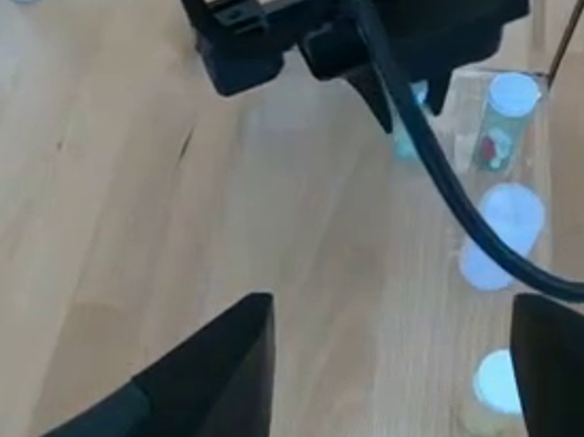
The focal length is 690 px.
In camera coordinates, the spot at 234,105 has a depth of 0.505 meters.
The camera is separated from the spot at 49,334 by 0.421 meters.
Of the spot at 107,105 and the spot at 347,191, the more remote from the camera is the spot at 107,105.
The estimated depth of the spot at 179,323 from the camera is 0.420 meters.
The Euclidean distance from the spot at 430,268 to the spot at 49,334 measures 0.229 meters.
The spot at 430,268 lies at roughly 0.383 meters from the camera.
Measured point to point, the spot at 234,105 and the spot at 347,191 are 0.137 meters apart.
